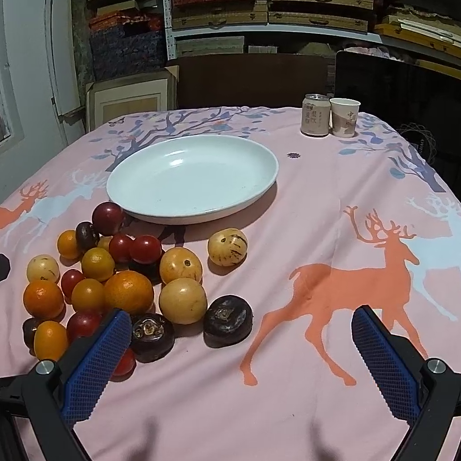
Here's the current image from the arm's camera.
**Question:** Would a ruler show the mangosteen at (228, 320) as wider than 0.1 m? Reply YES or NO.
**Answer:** NO

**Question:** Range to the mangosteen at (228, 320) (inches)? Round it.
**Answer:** 8 in

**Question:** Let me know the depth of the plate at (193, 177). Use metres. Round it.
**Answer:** 0.43 m

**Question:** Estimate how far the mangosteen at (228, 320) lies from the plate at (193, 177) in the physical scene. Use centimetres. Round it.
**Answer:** 28 cm

